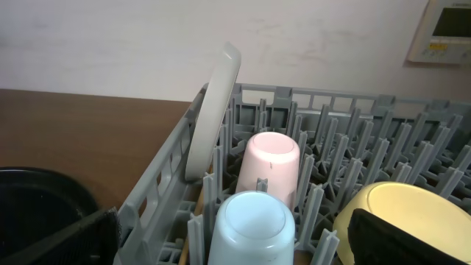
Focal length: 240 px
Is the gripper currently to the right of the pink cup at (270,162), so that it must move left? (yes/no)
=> No
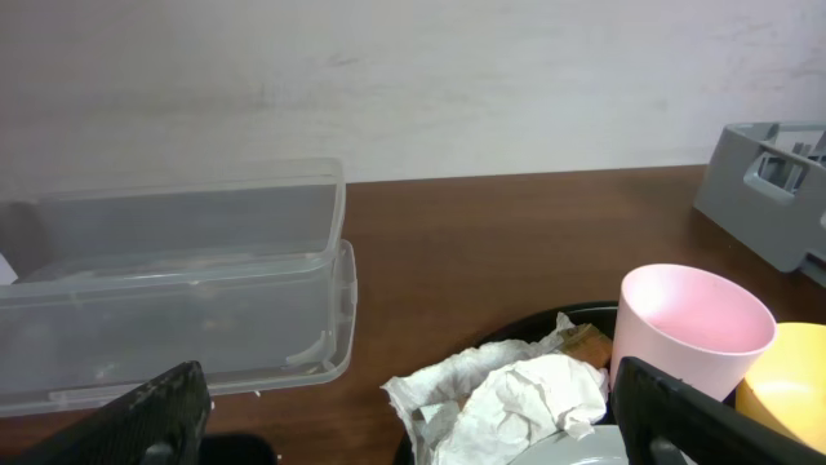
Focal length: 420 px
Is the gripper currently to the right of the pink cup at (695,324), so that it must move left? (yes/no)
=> No
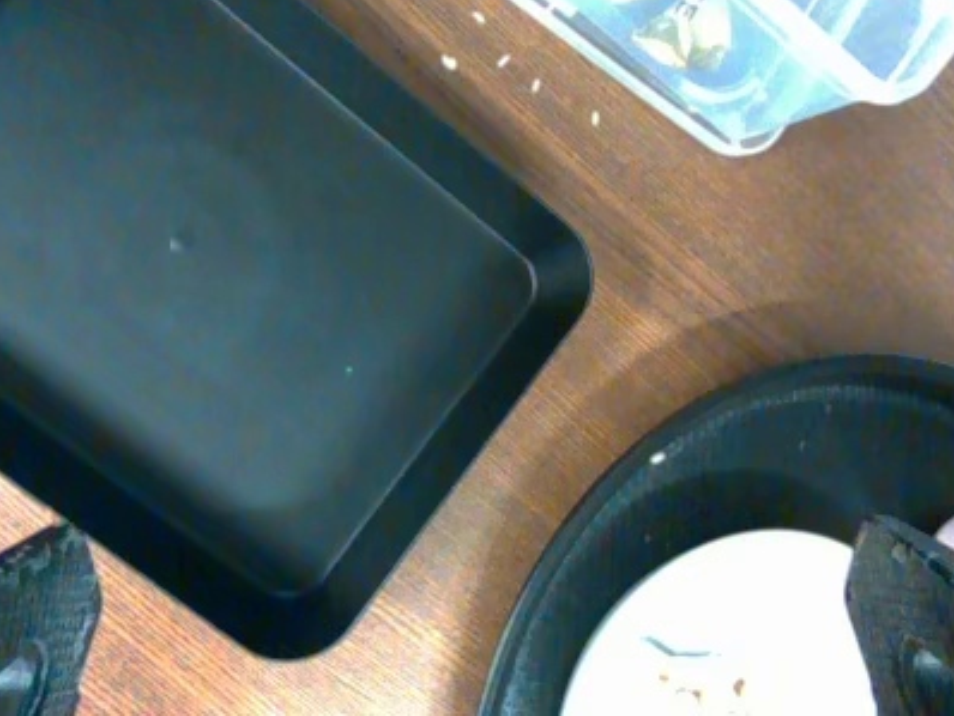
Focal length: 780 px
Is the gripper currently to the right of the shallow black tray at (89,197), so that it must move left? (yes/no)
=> Yes
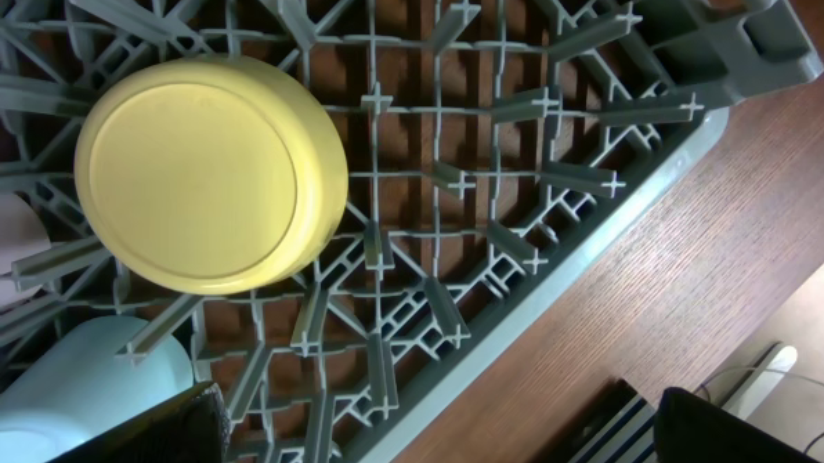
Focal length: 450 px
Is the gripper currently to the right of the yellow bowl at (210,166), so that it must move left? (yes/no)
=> Yes
